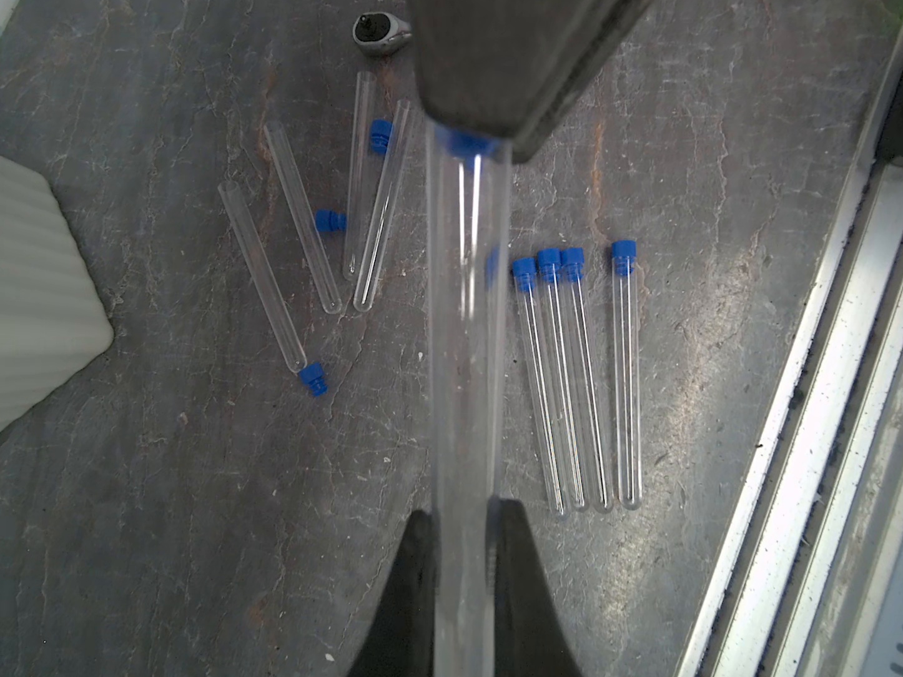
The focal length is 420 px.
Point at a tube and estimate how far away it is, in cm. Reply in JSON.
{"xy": [273, 130], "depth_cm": 33.6}
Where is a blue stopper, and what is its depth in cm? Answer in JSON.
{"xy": [311, 375], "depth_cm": 29.4}
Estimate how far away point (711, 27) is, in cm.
30.0
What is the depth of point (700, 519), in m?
0.261
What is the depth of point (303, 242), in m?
0.320
